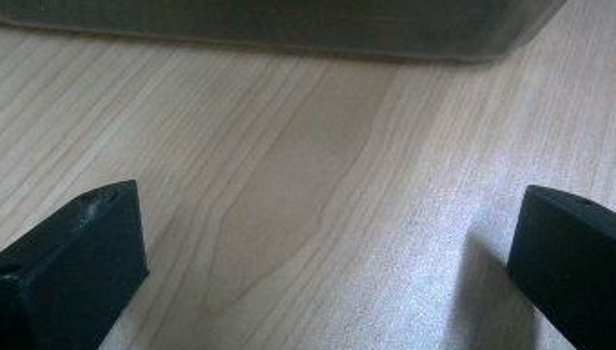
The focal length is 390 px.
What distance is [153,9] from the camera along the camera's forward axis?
0.107 m

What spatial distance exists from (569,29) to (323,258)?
0.119 m

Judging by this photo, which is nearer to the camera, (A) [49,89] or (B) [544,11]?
(B) [544,11]

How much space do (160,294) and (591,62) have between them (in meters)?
0.151

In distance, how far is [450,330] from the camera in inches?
3.65

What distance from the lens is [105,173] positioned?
10.7cm

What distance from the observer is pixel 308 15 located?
105 millimetres

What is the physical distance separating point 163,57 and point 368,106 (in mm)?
68

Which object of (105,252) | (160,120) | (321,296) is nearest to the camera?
(105,252)

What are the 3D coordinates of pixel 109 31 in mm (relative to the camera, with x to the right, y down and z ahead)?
(-64, -46, 125)

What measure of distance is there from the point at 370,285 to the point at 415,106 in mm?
58

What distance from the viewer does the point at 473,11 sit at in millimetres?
100

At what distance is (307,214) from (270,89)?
0.141 ft

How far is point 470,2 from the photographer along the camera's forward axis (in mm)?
98

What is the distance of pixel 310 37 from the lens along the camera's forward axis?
0.115m

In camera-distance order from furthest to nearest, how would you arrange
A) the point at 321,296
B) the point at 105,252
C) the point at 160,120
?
the point at 160,120 → the point at 321,296 → the point at 105,252

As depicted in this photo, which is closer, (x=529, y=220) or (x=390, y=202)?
(x=529, y=220)

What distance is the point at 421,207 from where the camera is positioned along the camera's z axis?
0.107m

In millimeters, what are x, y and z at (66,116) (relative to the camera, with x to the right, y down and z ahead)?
(-73, -18, 115)

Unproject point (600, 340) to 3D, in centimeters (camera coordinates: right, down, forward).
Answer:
(5.0, 2.8, 6.9)

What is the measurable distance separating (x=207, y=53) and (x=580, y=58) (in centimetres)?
12.3

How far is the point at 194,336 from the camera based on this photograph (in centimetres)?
8.9

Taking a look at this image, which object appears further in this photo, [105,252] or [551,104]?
[551,104]
